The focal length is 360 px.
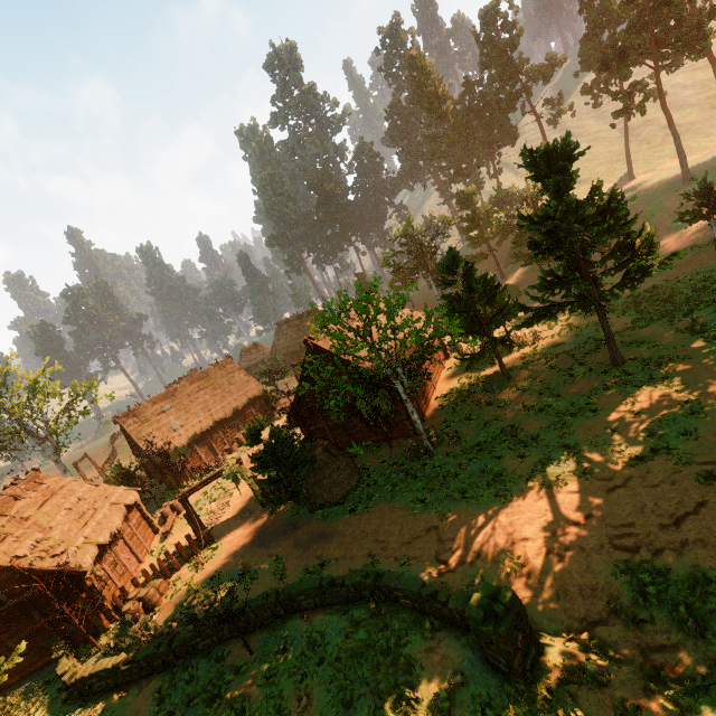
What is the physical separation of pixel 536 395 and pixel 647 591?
11.3 metres

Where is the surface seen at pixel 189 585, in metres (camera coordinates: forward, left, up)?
(18.19, 8.55, -11.57)

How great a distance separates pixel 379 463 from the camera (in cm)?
2111

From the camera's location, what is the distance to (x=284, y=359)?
63.8 meters

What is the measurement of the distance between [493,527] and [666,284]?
2400 centimetres

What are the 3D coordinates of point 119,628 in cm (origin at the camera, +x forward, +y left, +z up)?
(1753, 1170, -1323)

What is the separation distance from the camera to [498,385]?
2209cm

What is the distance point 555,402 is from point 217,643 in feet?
60.9

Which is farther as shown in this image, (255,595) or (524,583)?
(255,595)

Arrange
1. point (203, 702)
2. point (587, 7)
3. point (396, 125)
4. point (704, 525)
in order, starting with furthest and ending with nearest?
point (396, 125)
point (587, 7)
point (203, 702)
point (704, 525)

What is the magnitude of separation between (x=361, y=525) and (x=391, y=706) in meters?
7.63

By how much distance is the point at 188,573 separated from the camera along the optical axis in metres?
19.2

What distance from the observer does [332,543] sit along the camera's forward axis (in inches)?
671

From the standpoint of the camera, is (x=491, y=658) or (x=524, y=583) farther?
(x=524, y=583)

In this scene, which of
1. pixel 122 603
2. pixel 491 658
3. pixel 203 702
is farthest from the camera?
pixel 122 603

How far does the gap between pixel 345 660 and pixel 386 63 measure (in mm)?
89260

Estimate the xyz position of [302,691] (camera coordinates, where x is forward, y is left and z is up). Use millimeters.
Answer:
(11188, 1731, -10436)

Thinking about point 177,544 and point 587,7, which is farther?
point 587,7

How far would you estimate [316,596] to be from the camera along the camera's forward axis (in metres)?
13.6

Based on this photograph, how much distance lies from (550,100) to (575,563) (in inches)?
2526

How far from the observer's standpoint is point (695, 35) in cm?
3381

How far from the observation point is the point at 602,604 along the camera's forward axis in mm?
10062

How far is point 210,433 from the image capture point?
35.1 meters
